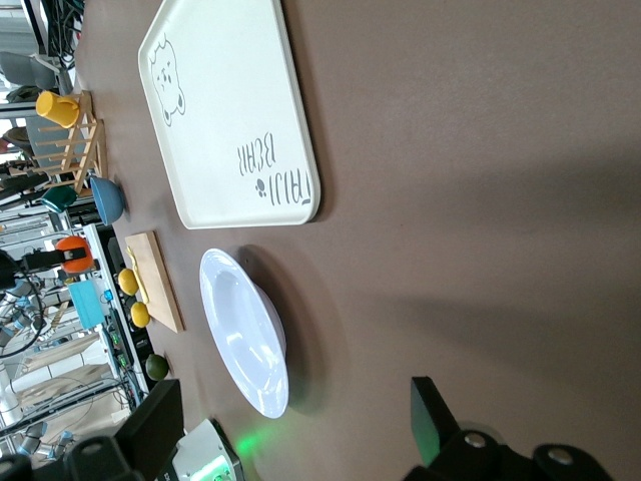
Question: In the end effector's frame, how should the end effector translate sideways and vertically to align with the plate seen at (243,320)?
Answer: left 9 centimeters / down 9 centimeters

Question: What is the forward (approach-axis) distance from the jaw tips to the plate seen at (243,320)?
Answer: 35 centimeters

